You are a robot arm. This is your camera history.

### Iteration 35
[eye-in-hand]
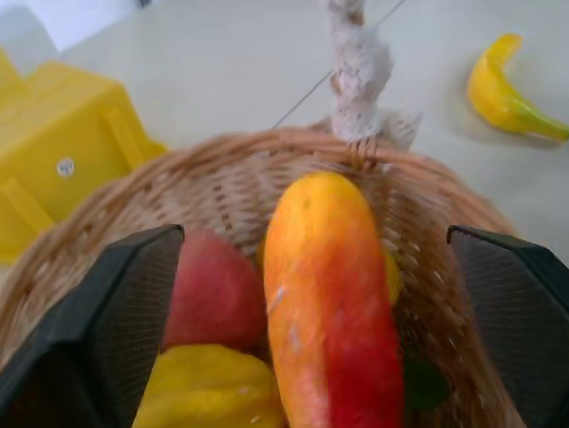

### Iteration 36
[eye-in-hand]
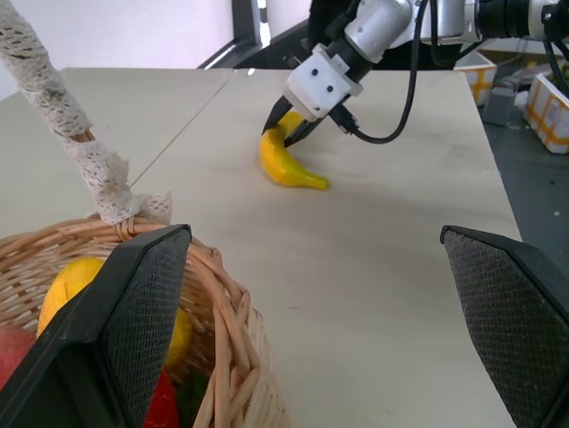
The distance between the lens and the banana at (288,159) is 38.7 cm.
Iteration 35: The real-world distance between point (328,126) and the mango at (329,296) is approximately 8.2 cm.
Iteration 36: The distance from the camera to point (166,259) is 8.7 cm.
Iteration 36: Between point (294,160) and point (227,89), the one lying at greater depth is point (227,89).
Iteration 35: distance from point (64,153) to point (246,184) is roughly 15.6 cm
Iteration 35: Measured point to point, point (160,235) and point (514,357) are 7.9 cm apart.
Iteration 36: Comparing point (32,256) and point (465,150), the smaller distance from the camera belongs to point (32,256).
